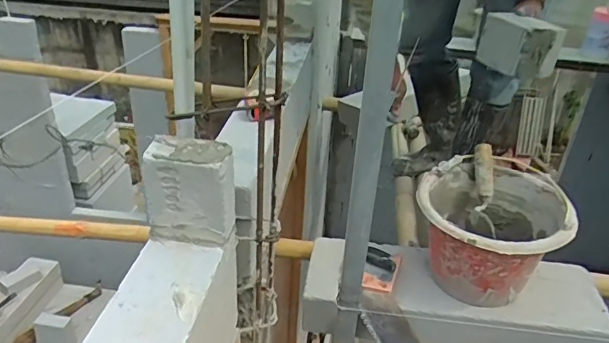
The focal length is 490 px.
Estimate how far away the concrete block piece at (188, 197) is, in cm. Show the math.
Endpoints: (188, 138), (188, 242)
True span ≈ 13.1 cm
Span in the image = 242 - 138 = 104 px
Depth = focal length × true span / span in the image = 490 × 13.1 / 104 = 61.7 cm
